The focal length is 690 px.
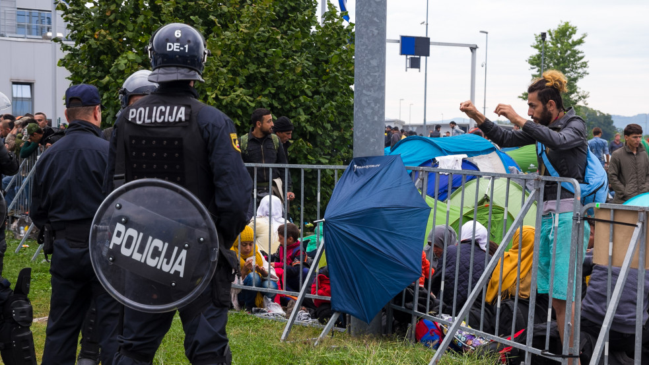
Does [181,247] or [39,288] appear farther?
[39,288]

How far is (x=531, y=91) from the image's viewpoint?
494 cm

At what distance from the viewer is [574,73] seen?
4853cm

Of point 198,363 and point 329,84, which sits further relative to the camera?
point 329,84

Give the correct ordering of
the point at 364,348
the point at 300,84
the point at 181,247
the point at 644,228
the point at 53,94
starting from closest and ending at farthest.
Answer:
the point at 181,247 → the point at 644,228 → the point at 364,348 → the point at 300,84 → the point at 53,94

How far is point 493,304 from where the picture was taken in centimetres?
538

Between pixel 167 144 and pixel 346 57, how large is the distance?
6.54 m

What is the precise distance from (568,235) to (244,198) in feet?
7.76

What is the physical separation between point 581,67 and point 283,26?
43.5 meters

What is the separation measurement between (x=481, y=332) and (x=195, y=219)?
8.65 ft

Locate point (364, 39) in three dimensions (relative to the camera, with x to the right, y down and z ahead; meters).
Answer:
(0.31, -1.11, 5.38)

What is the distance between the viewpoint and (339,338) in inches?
218

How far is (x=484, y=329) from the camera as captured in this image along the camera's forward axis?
5.16 m

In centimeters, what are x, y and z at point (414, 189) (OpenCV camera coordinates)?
(69, 6, 527)

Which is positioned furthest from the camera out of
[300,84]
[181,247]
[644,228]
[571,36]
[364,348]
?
[571,36]

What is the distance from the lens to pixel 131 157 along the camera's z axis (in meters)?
3.24

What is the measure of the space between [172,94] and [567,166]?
9.41ft

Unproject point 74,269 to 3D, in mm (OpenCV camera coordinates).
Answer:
(-1475, 515, 4090)

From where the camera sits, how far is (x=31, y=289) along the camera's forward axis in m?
7.33

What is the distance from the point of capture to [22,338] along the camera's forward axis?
441 centimetres

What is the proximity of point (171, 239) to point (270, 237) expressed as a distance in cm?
342

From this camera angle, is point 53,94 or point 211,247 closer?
point 211,247

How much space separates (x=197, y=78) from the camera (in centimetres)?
333
